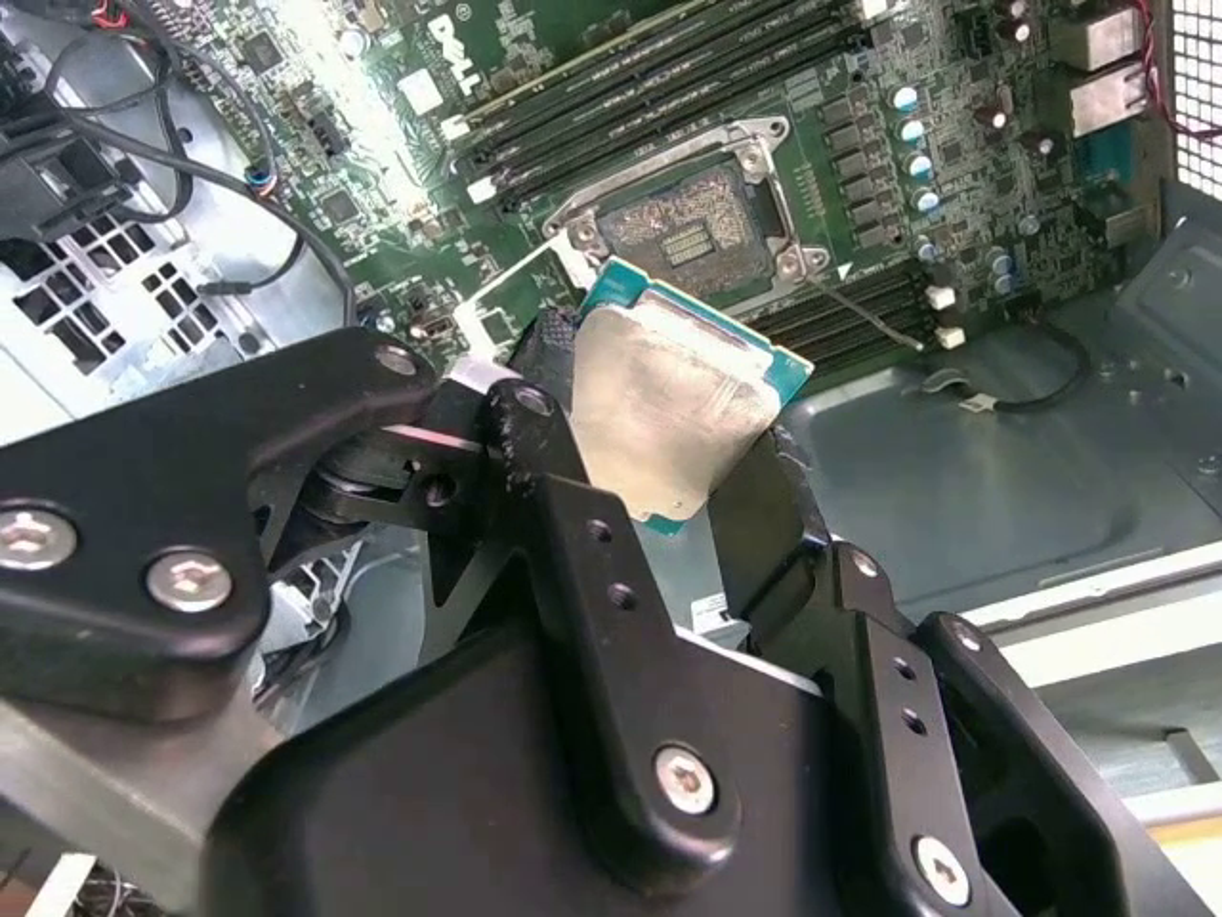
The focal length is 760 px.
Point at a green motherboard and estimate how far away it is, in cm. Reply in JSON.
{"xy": [774, 153], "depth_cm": 28.8}
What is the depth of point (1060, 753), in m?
0.09
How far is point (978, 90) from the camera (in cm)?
27.4
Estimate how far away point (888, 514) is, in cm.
28.0
